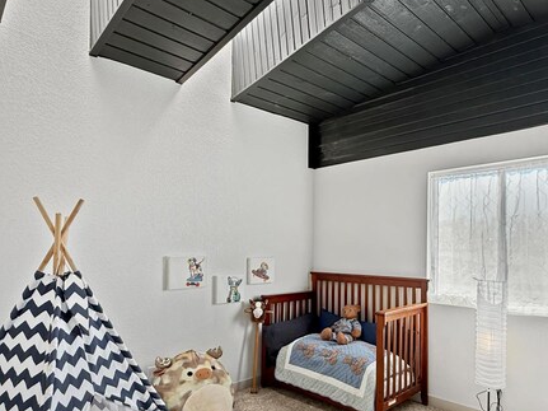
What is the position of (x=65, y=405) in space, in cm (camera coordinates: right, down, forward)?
(-95, 93, 198)

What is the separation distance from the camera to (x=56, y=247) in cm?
244

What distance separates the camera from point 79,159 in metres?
3.11

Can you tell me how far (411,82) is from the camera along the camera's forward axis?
3.55m

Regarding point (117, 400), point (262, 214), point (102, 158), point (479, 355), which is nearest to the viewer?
point (117, 400)

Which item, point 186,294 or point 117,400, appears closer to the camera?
point 117,400

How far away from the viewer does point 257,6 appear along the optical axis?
2684 mm

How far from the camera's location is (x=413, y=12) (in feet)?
8.95

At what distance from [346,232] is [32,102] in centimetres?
277

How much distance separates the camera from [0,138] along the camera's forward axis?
2827mm

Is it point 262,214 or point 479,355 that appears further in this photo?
point 262,214

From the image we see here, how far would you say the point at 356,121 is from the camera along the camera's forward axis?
4.05 meters

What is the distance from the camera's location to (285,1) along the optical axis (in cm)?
325

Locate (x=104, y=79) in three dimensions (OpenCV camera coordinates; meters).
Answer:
(-1.23, -0.92, 3.25)

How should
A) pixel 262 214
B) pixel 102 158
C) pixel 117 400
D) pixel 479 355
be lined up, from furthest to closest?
pixel 262 214 → pixel 102 158 → pixel 479 355 → pixel 117 400

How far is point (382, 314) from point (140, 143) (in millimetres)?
2288

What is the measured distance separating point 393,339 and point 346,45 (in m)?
2.32

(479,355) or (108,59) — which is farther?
(108,59)

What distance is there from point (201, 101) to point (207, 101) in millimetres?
63

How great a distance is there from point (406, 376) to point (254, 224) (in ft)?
6.37

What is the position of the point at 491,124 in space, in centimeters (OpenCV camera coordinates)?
(166, -62, 296)

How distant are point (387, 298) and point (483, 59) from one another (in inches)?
85.0

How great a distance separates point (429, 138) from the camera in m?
3.40
